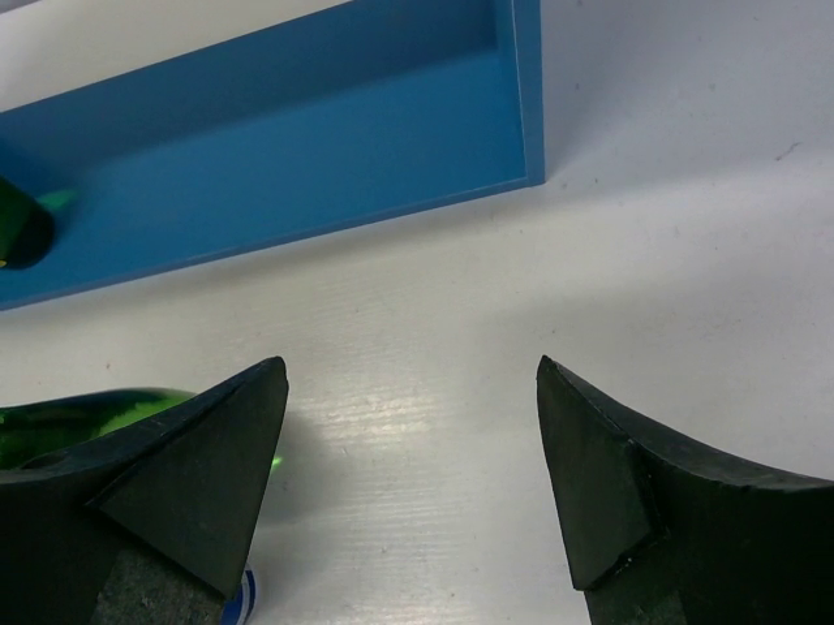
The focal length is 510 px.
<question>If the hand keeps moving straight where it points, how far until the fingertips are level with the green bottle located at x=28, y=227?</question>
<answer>Estimated 218 millimeters.</answer>
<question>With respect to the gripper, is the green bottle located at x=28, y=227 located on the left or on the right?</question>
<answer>Left, I think.</answer>
